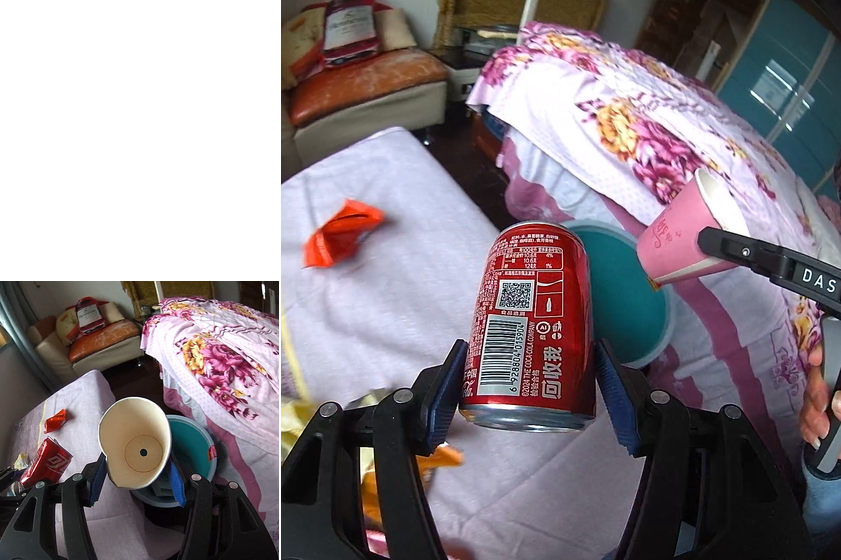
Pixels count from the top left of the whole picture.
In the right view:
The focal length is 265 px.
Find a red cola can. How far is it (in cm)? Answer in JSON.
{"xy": [533, 327], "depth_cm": 9.5}
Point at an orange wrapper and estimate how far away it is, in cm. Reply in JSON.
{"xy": [340, 233], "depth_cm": 20.3}
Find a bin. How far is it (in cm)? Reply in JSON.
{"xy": [628, 302], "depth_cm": 45.9}
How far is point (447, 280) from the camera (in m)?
0.24
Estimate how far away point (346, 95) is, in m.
0.57
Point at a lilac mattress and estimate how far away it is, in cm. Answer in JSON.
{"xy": [373, 302], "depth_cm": 21.4}
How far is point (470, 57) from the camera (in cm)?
114.3
